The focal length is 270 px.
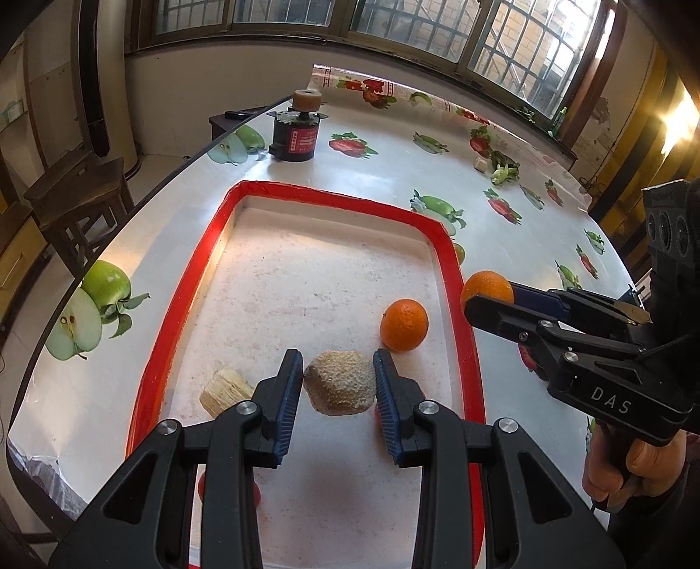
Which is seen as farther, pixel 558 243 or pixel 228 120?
pixel 228 120

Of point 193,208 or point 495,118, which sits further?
point 495,118

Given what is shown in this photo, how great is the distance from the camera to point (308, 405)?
156 millimetres

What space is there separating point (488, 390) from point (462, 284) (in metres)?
0.093

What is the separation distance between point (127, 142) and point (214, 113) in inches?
26.45

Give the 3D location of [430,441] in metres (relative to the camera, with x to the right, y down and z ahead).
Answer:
(0.028, 0.046, 0.068)

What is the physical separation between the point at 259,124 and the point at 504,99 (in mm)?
1344

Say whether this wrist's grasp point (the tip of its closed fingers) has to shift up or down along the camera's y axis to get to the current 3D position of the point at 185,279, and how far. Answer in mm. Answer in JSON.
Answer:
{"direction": "up", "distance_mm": 40}

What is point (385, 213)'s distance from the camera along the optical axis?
24.9 centimetres

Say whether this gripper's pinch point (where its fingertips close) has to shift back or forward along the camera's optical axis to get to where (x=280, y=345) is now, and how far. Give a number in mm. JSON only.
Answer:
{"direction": "forward", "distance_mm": 45}

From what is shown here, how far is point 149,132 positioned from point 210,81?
0.670m

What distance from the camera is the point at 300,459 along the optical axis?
13.5 cm

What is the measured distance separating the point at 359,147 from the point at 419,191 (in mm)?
122

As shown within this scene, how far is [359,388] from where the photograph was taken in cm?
10.4

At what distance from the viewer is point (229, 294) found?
0.189 m

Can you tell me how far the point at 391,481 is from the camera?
135 millimetres

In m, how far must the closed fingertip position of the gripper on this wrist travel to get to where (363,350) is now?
0.060

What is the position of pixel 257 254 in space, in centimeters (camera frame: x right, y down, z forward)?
(-6.5, -2.7, 21.5)

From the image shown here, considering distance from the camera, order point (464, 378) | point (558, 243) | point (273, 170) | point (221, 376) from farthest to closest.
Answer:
point (558, 243), point (273, 170), point (464, 378), point (221, 376)

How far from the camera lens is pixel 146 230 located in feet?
0.626

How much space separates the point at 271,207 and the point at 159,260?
0.116 metres

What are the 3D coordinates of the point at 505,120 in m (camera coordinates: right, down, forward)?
(0.845, -0.832, 0.954)

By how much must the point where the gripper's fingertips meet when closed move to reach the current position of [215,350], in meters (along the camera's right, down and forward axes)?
(-0.080, 0.007, 0.032)

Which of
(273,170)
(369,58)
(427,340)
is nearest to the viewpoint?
(427,340)

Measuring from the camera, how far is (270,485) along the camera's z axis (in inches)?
4.78

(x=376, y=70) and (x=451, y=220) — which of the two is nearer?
(x=451, y=220)

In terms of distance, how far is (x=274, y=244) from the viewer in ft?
0.738
